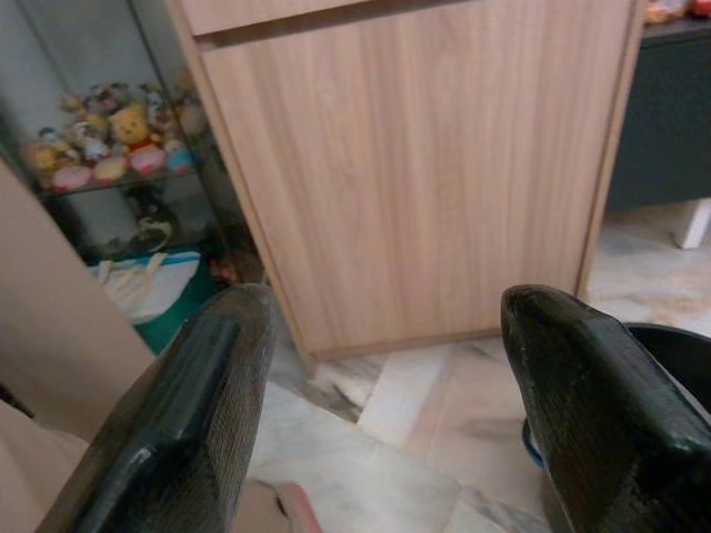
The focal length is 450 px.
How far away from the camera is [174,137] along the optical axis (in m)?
0.983

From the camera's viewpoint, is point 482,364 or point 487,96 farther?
point 482,364

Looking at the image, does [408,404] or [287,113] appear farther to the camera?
[408,404]

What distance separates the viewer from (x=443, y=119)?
0.647 m

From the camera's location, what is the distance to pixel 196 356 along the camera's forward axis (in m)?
0.067

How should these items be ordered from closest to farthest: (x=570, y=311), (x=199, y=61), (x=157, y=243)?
(x=570, y=311) → (x=199, y=61) → (x=157, y=243)

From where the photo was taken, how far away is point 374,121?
2.115 feet

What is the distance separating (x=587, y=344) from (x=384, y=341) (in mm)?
897

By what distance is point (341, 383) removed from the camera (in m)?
0.979

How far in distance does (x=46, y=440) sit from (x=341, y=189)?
1.676 feet

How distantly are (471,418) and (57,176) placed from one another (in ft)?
3.278

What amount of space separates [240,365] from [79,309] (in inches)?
15.94

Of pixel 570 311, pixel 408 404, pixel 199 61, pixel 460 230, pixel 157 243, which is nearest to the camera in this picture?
pixel 570 311

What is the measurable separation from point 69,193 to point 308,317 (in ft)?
1.895

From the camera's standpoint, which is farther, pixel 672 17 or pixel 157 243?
pixel 157 243

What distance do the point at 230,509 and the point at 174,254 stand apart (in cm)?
99.7

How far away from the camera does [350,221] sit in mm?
754

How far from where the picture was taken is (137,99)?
111.4 cm

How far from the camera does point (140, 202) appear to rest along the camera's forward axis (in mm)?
1116

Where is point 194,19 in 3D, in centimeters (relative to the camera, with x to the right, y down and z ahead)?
(-19.7, -29.8, 54.7)

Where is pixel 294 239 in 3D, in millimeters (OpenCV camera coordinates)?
(-106, -43, 772)

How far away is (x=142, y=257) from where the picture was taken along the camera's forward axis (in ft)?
3.333

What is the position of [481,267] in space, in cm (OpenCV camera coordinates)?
(22.7, 0.4, 82.8)
